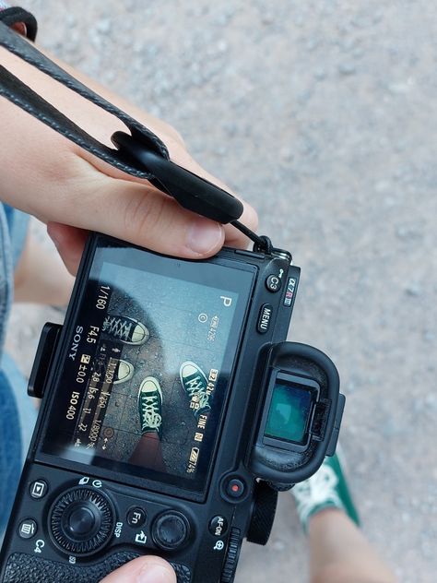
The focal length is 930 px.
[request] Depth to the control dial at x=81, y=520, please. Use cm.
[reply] Depth: 30.4 cm.
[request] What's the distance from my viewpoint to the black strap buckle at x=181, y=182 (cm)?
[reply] 27.7 cm.
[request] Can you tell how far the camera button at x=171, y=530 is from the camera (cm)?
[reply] The depth is 30.6 cm.
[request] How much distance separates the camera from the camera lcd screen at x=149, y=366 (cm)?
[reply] That's 31.5 cm.
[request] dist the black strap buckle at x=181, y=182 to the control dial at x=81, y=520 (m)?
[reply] About 0.116 m.
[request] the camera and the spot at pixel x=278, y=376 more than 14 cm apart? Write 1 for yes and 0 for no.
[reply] 1
